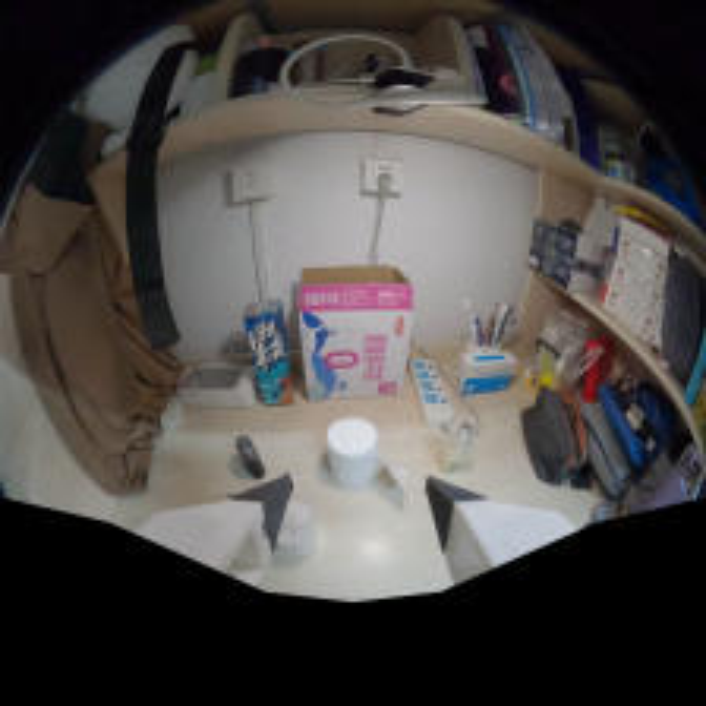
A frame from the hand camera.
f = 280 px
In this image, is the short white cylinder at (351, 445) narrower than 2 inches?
No.

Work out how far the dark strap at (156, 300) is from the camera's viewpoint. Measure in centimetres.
29.7 centimetres.

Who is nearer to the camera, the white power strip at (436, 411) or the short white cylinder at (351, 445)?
The short white cylinder.

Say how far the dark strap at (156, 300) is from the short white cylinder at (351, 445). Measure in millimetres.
355 millimetres.

